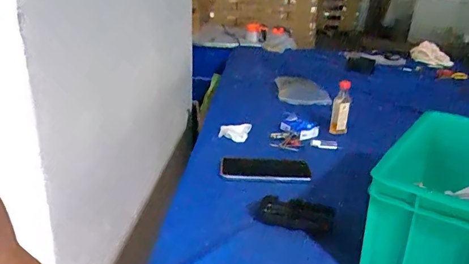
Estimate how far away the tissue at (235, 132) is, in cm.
87.5
